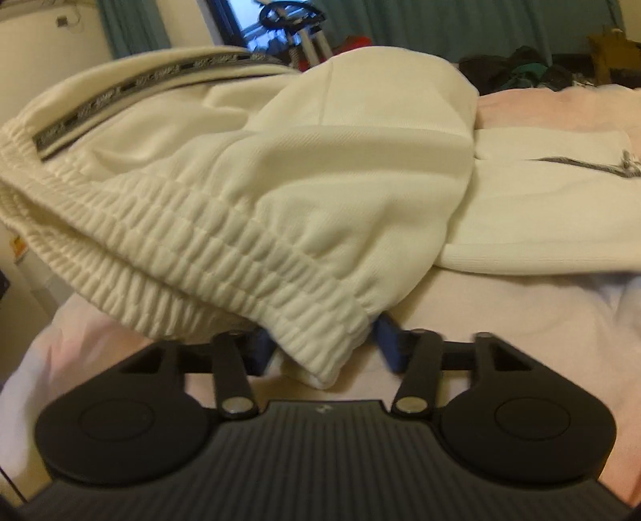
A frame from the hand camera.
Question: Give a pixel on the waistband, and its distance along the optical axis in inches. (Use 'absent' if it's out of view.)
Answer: <321, 341>, 4.1 inches

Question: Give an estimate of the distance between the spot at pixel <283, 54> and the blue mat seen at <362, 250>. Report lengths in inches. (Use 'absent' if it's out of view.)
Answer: absent

